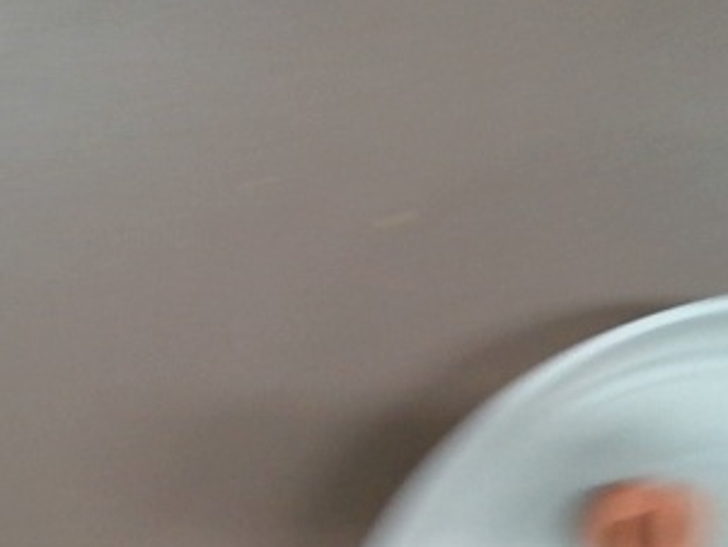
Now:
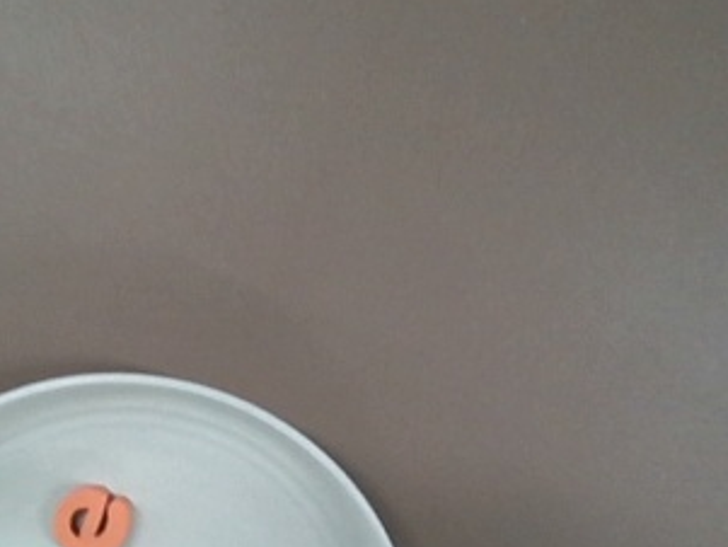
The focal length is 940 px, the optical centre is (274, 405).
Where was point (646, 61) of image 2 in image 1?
out of view
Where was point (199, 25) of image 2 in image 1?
out of view
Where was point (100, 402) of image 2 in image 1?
[635, 360]
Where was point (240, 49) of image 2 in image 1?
out of view
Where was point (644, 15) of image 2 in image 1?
out of view
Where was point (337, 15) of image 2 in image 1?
out of view
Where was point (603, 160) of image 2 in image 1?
out of view
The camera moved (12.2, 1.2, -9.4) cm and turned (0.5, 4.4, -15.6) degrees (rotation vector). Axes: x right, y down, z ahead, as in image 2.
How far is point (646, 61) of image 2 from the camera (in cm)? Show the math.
In image 1: out of view, so can't triangulate
Depth by eye ≈ 31.4 cm
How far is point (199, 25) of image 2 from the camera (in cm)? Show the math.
In image 1: out of view, so can't triangulate
Depth by eye ≈ 30.8 cm
